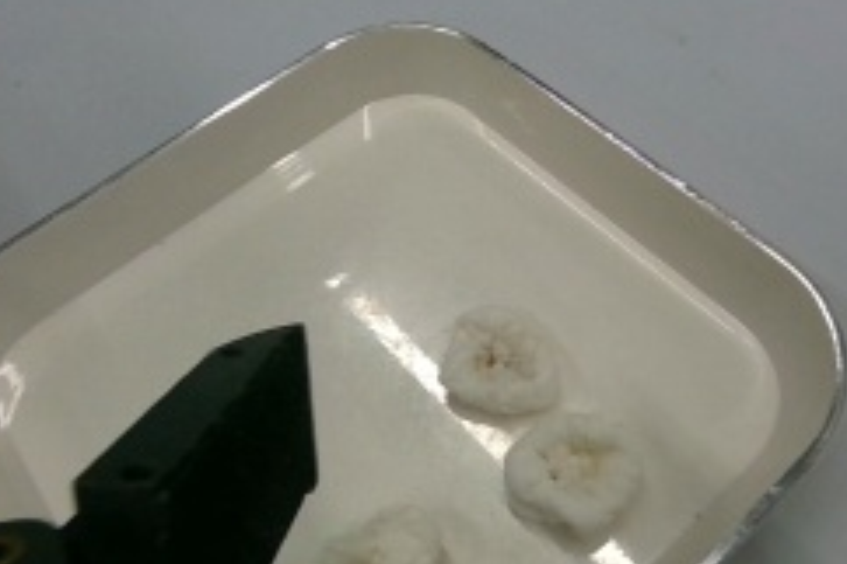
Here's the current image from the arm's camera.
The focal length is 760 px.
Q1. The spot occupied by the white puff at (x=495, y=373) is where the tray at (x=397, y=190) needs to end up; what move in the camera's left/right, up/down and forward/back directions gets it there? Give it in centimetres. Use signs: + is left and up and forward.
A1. -2.5, -4.2, -3.6

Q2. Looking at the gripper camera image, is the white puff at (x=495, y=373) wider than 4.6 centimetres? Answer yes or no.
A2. no

